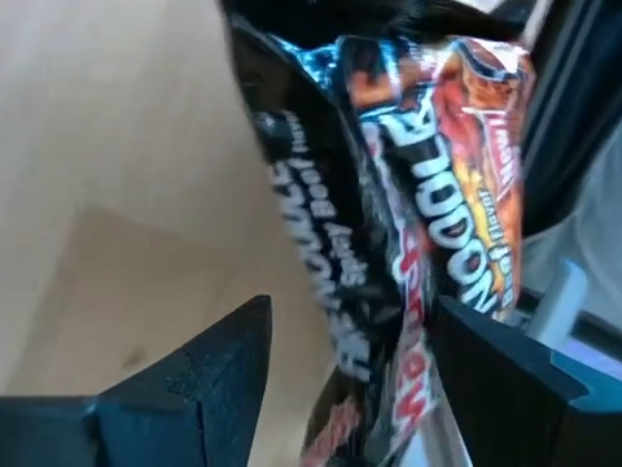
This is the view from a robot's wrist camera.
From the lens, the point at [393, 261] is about 0.098 meters away.
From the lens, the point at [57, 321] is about 0.114 meters away.
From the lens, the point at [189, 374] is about 0.065 meters away.
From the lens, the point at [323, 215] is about 0.093 meters away.
